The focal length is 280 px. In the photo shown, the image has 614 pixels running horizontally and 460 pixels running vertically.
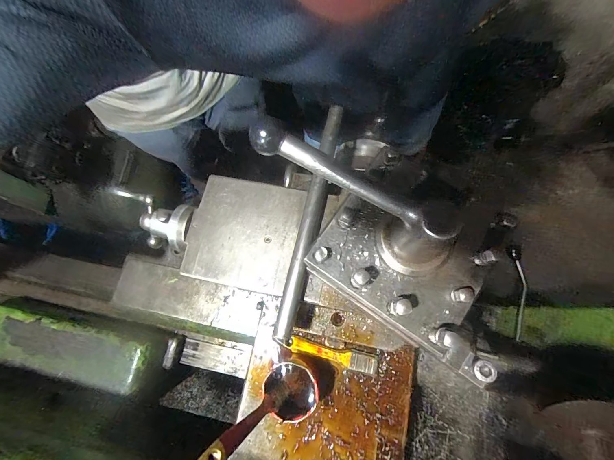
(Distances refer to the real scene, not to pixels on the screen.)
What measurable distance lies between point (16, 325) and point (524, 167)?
1.817 meters

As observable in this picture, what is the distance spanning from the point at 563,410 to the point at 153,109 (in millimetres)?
751

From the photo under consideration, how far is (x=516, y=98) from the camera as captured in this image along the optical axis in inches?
44.42

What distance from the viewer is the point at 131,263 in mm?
476

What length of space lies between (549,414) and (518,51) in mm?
1210

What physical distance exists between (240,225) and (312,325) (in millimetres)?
161

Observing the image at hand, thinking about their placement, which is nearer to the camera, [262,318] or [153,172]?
[262,318]

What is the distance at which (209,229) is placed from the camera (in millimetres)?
365

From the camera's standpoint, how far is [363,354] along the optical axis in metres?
0.369

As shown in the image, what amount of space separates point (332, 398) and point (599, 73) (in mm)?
1504

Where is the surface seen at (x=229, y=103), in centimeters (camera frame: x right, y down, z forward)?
(-16.6, -27.1, 60.7)

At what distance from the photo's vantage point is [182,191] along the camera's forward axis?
1.309 m

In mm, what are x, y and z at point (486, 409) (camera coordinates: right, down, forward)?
(334, 334, 531)

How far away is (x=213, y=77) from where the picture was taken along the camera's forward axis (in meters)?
0.545

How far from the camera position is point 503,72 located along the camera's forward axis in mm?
1083

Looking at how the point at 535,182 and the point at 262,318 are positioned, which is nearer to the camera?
the point at 262,318

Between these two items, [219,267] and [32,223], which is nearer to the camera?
[219,267]

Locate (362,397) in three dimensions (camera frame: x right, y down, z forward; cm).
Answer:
(7.1, 21.5, 36.5)

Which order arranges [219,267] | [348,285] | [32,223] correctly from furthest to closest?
[32,223] → [219,267] → [348,285]

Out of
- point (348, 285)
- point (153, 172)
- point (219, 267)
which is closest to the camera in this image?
point (348, 285)

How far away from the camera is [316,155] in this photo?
0.185 meters

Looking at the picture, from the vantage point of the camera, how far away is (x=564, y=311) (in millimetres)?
614

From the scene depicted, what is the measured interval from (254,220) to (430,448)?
0.462 m
